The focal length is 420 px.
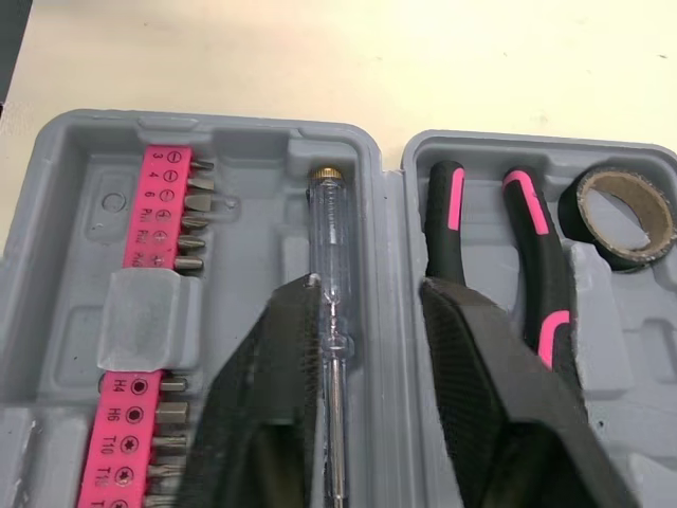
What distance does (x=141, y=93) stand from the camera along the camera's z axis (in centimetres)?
16.8

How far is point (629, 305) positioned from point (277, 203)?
13.7cm

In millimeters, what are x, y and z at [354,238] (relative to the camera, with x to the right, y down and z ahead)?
(5, -6, 142)

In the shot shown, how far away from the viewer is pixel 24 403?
118mm

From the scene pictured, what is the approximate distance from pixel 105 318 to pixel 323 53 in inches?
5.55

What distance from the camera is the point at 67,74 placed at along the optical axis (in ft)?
0.550

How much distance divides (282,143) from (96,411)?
10.4 centimetres

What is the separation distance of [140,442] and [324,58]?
0.164m

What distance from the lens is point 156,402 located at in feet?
0.384

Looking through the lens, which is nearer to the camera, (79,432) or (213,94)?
(79,432)

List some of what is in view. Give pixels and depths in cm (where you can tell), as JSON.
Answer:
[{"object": "bit strips", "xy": [160, 212], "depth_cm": 13.8}, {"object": "clear-handled screwdriver", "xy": [326, 227]}]

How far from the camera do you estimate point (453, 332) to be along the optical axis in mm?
77

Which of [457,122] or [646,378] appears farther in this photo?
[457,122]

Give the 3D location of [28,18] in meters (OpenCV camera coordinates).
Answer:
(-0.136, -0.104, 0.179)

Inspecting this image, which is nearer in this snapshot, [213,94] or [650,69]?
[213,94]

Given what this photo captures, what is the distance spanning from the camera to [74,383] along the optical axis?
12.4 cm

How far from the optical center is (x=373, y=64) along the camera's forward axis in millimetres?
186

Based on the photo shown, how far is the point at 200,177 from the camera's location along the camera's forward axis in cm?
14.9
